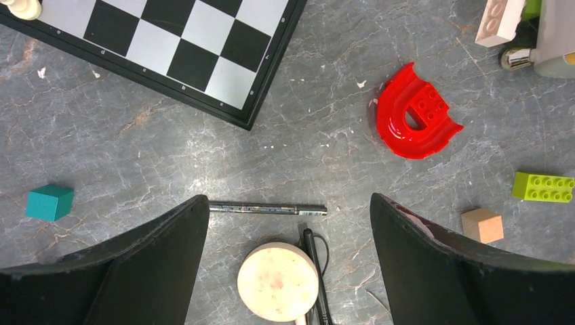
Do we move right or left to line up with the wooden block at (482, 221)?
right

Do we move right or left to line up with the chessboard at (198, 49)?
left

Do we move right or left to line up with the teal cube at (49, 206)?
left

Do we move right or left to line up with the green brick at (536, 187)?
right

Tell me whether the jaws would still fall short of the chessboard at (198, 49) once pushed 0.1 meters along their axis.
Yep

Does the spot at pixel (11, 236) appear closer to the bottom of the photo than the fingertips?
Yep

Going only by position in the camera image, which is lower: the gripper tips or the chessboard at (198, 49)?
The gripper tips

